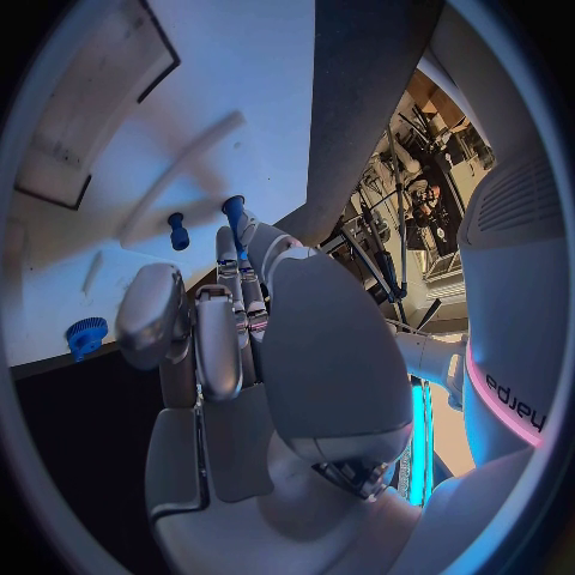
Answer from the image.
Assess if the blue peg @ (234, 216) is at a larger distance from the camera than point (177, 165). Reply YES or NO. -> YES
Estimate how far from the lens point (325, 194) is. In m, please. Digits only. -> 0.250
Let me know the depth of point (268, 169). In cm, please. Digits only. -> 12.8
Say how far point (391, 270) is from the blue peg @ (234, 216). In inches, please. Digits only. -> 26.6
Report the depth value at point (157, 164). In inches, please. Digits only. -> 2.5
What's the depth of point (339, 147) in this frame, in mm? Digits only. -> 154
